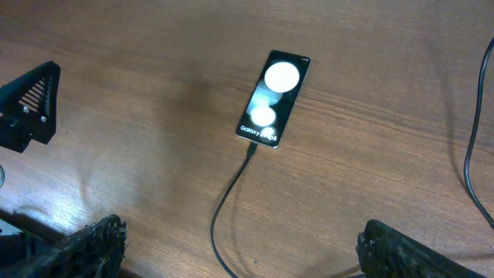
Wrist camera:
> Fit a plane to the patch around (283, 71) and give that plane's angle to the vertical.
90°
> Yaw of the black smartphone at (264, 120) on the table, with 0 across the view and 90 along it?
67°
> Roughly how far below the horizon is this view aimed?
68°
